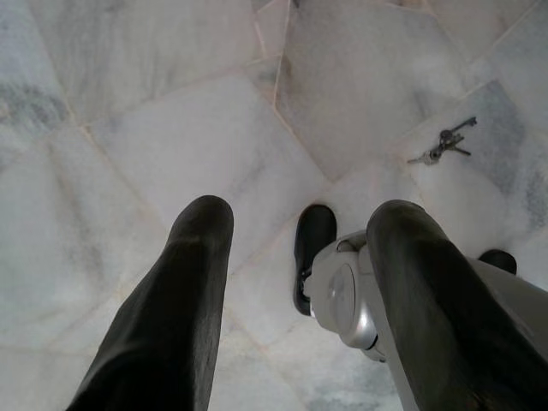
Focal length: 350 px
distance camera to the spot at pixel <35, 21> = 25 inches
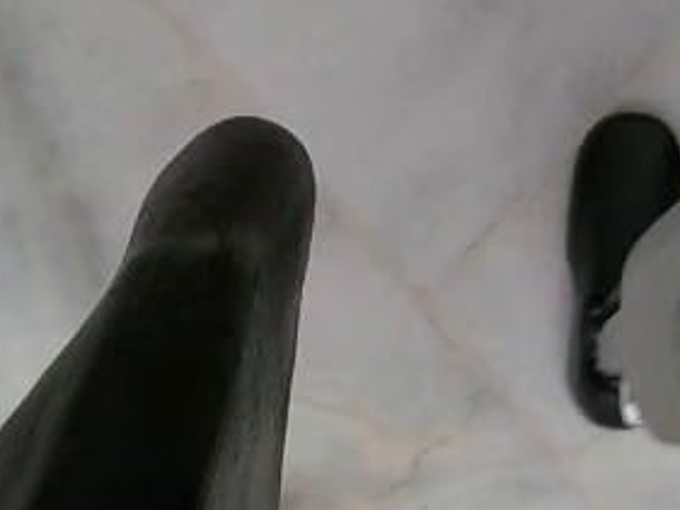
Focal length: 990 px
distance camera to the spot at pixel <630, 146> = 23 inches
